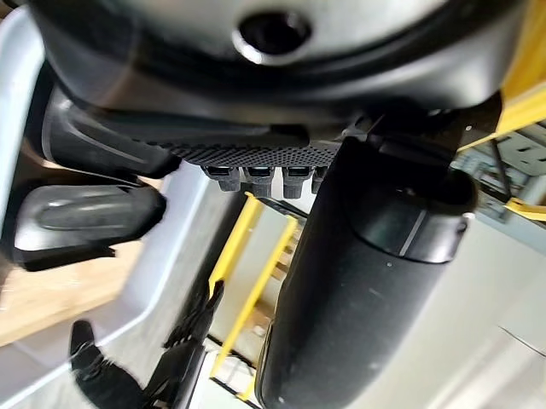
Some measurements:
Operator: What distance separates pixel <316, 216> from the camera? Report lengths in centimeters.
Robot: 6.6
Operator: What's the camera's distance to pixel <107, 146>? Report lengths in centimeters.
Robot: 39.5
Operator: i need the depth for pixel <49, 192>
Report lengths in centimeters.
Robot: 35.2
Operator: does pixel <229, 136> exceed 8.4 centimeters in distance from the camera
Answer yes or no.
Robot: no
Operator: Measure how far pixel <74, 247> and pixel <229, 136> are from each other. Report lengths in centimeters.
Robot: 50.7
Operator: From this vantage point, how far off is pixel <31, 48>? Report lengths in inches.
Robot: 8.7
